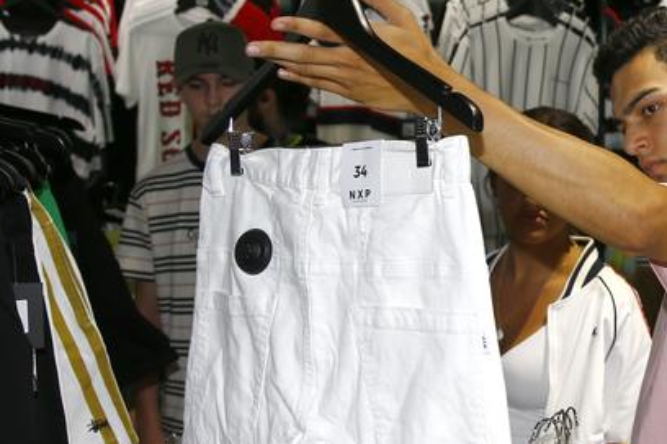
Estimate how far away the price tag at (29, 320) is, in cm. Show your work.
Opposite edges: (27, 282), (35, 349)
Real span ≈ 12.3 cm
Span in the image = √((35 - 27)² + (349 - 282)²) = 67 px
Focal length ≈ 1310 px
Depth = focal length · real span / span in the image = 1310 · 12.3 / 67 = 240.5 cm
